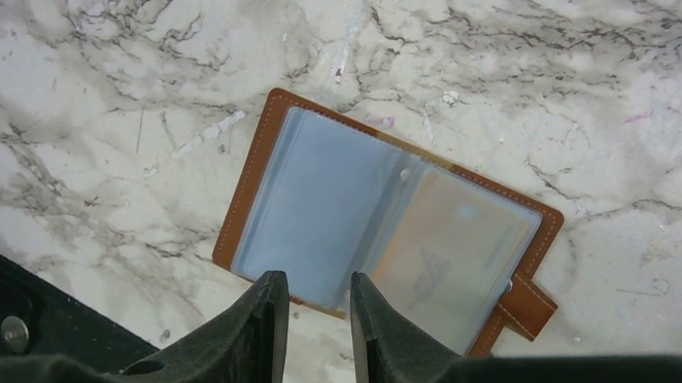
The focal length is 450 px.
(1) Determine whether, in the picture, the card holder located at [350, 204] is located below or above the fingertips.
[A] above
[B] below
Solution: A
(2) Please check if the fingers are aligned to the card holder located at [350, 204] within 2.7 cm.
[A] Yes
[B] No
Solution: B
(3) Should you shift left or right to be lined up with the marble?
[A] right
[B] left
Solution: A
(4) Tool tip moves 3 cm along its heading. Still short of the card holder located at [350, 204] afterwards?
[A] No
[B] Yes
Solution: B
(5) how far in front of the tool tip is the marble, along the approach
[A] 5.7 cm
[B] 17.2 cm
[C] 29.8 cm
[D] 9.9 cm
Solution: D
